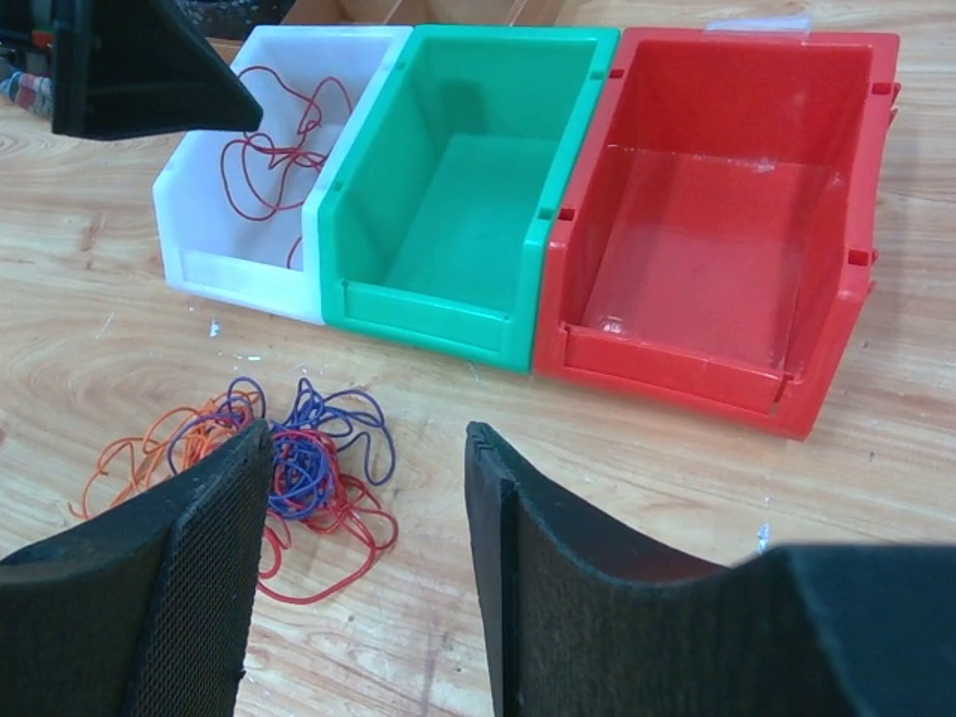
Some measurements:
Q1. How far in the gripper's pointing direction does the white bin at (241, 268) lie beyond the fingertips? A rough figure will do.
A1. 0.21 m

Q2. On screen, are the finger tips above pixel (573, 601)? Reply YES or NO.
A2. YES

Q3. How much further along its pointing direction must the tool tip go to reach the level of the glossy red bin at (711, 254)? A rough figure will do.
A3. 0.18 m

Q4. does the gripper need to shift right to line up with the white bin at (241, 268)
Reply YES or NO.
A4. NO

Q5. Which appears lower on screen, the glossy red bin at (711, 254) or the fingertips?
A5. The fingertips

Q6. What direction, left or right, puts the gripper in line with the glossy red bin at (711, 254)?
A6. Right

